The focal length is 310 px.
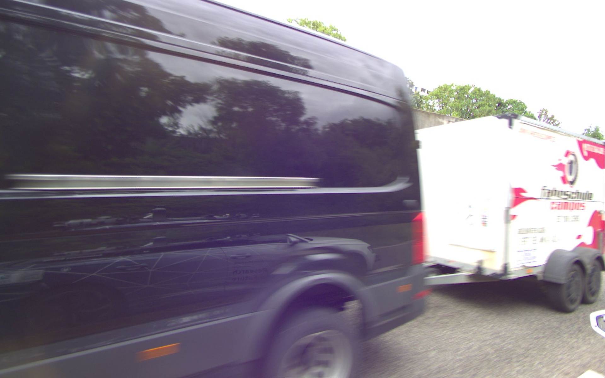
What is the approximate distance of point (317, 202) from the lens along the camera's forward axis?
1.92 meters

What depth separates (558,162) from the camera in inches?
172

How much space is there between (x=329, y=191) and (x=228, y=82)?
36.2 inches

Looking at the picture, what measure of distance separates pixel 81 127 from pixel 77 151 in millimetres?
114

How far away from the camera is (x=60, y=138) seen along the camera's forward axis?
53.8 inches

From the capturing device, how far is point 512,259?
4.25 metres

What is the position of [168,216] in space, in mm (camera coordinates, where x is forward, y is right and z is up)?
(1582, -694, -122)

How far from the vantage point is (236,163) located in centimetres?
176

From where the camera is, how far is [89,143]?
144 cm

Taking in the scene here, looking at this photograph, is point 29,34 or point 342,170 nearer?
point 29,34

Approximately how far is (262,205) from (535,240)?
4052 millimetres

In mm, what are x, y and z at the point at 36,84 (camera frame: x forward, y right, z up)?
(1341, -1161, 444)

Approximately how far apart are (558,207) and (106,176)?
548 cm

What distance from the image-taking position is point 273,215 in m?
1.93

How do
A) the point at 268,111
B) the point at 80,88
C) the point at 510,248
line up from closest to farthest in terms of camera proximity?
the point at 80,88
the point at 268,111
the point at 510,248

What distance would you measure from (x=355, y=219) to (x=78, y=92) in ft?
5.70

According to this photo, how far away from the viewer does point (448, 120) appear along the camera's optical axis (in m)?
2.99

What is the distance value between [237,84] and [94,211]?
37.8 inches

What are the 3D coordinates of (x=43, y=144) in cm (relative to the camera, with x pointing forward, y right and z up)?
(133, -112, 19)

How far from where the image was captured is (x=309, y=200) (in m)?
2.07

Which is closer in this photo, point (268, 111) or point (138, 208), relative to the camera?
point (138, 208)

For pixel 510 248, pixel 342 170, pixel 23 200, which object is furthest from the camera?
pixel 510 248

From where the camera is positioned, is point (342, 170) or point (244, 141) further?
point (342, 170)
